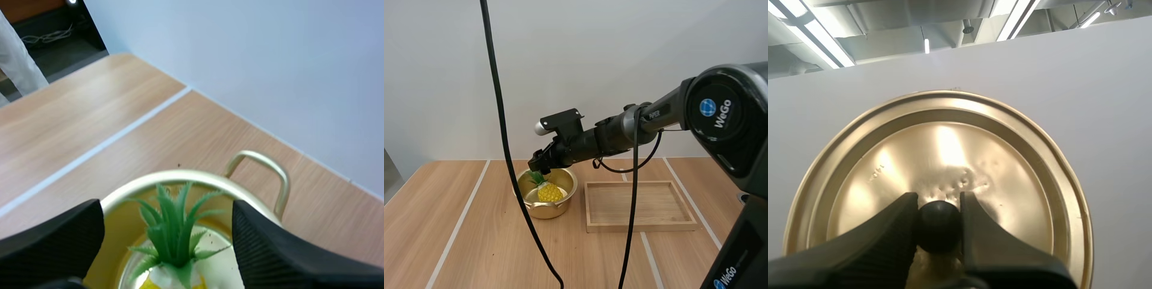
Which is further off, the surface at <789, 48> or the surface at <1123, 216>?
The surface at <789, 48>
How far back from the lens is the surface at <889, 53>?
Approx. 2.86 metres
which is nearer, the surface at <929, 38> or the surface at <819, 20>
The surface at <819, 20>
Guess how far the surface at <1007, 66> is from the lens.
Approx. 0.37 metres
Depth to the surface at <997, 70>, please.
Approx. 0.37 metres
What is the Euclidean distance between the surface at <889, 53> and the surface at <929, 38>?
Approx. 0.53 metres
